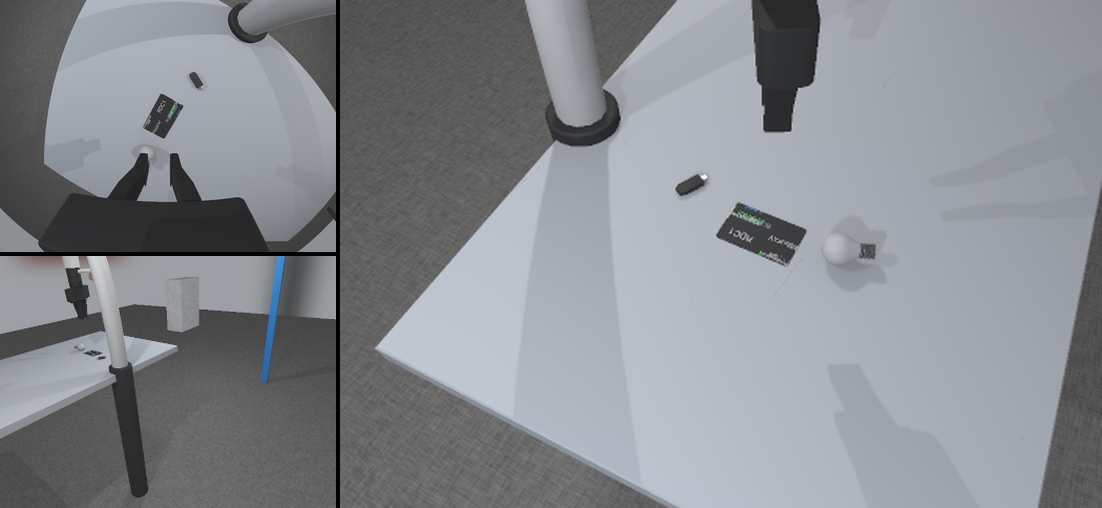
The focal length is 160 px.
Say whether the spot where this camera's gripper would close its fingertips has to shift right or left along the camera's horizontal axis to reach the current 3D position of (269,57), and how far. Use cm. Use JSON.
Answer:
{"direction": "right", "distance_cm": 23.9}

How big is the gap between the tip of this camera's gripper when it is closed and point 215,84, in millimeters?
210

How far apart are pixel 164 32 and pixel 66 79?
0.820 feet

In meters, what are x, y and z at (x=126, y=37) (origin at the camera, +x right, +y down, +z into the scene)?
(-0.084, -0.182, 0.278)

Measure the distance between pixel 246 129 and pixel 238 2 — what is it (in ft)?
3.242

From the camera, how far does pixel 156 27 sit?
27.0cm

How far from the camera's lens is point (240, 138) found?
34.0 centimetres

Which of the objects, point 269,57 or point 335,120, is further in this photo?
point 335,120

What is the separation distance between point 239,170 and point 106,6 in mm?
509

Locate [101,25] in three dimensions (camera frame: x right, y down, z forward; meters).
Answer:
(-0.142, -0.217, 0.268)

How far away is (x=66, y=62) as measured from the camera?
295mm

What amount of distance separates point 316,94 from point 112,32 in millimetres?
545

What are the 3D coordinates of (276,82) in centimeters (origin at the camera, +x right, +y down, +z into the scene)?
(24.9, -10.1, 29.2)

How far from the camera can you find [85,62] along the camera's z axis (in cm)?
29.5

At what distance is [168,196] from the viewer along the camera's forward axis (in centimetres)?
40.4

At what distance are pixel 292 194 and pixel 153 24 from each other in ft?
2.214

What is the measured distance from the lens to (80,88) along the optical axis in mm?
316

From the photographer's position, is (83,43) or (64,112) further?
(64,112)

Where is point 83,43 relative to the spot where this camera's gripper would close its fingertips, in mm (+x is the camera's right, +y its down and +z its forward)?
(-178, -226, 105)

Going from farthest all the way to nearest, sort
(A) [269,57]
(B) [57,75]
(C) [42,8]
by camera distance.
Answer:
(C) [42,8], (B) [57,75], (A) [269,57]

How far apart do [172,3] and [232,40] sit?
0.477ft

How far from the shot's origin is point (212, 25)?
26.3cm

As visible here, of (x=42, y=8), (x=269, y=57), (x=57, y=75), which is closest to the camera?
(x=269, y=57)

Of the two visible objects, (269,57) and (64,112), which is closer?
(269,57)

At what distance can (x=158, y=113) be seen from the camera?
327 mm

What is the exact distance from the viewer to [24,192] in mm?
1476
